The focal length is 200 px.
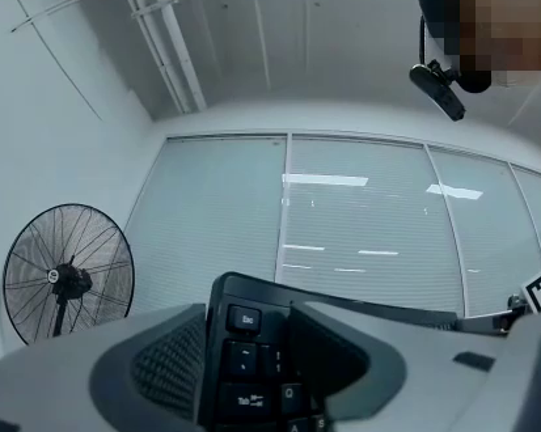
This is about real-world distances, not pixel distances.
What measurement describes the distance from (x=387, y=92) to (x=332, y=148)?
997 mm

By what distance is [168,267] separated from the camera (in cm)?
97.8

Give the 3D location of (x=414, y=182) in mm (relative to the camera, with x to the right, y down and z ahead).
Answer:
(937, -208, 1144)

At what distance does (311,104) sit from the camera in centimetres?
147.0

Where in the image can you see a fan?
[68, 280]

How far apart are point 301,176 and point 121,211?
122.2 cm

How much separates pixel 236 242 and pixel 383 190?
3.015 feet

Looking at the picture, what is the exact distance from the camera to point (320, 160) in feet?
4.073

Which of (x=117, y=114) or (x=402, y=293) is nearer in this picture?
(x=402, y=293)

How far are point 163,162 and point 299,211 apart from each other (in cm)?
103.8

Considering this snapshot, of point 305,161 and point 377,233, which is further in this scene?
point 305,161

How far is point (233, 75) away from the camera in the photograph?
1.733 m

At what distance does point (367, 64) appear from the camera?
5.835ft

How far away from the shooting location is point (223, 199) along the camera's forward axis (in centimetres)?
114.8

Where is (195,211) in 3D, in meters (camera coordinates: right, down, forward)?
(-0.443, -0.026, 1.118)

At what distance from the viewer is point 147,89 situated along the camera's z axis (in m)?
1.386

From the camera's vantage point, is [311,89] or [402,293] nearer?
[402,293]

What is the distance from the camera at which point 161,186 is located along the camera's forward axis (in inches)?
47.57
